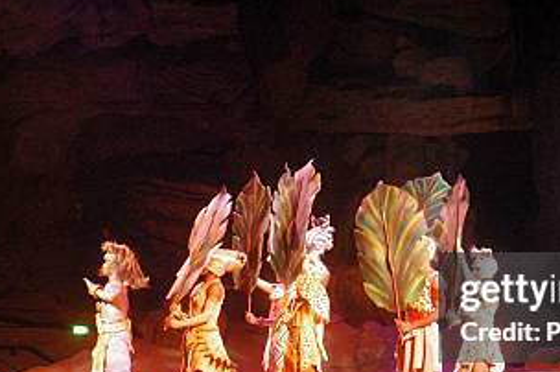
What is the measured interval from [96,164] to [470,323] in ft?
37.3

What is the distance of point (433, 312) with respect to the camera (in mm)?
8736

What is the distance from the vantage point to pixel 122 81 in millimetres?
17787

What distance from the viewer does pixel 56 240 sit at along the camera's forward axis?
18281 mm

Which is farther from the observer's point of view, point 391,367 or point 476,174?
point 476,174

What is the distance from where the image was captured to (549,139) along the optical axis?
17.8 meters

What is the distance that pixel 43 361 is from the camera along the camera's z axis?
55.7 ft

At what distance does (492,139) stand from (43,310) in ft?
28.3

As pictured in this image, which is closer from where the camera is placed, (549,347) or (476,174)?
(549,347)

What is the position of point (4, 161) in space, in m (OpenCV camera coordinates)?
(-4.61, -0.42, 18.07)

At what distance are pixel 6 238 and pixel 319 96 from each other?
5764mm

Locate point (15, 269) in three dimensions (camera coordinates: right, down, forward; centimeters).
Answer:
(-436, 138, 1778)

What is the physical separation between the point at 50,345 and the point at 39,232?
6.68ft

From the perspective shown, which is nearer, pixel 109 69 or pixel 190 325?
pixel 190 325

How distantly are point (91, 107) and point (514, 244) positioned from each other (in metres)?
8.16

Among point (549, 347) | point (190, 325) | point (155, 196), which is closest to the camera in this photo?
point (190, 325)

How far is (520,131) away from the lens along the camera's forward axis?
62.8 ft

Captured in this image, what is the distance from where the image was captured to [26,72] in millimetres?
17730

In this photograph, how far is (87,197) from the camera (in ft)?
64.1

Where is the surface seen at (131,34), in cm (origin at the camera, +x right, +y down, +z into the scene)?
(-240, -247, 1738)

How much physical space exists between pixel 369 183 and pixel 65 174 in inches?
207

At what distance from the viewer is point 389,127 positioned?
18157 mm

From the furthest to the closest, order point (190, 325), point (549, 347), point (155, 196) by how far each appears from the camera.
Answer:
point (155, 196)
point (549, 347)
point (190, 325)
